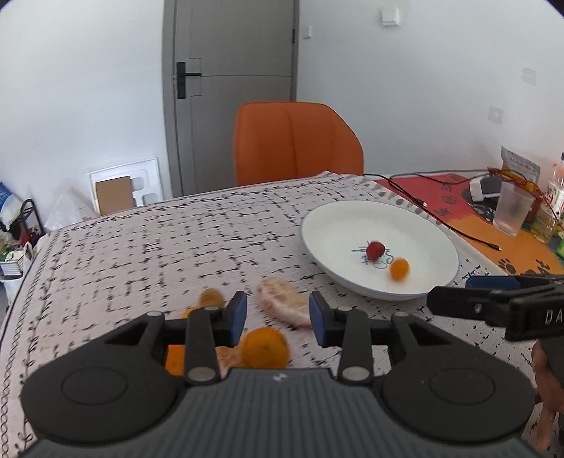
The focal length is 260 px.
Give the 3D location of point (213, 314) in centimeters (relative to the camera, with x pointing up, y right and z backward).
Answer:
(-3.2, -2.6, -9.9)

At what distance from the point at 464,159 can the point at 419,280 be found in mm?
752

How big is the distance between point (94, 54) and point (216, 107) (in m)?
0.896

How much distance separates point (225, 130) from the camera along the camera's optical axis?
1569 mm

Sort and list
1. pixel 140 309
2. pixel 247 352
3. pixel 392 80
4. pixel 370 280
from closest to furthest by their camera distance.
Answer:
pixel 247 352, pixel 140 309, pixel 370 280, pixel 392 80

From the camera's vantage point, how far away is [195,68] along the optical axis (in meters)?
1.286

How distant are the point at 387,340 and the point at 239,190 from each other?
1.470ft

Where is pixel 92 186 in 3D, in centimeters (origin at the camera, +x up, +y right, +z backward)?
(30.4, -116.2, -130.9)

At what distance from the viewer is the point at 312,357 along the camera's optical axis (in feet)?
0.679

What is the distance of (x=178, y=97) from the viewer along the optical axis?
1335 mm

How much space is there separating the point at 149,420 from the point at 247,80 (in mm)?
1762

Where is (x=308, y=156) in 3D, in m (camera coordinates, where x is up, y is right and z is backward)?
(0.265, 0.098, -0.854)

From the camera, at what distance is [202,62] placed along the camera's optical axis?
1.283 metres

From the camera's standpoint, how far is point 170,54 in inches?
45.97

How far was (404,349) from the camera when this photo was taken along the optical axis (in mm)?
68

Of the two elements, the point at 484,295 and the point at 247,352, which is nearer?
the point at 484,295

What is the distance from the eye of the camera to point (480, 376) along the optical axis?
1.83 inches

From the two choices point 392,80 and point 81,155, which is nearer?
point 392,80

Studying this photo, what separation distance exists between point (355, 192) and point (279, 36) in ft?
4.997

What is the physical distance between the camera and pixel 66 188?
1.244 m

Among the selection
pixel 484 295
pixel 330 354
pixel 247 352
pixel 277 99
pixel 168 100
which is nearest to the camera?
pixel 484 295

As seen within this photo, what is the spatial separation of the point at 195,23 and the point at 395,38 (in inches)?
44.57

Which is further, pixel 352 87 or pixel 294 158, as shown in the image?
pixel 352 87
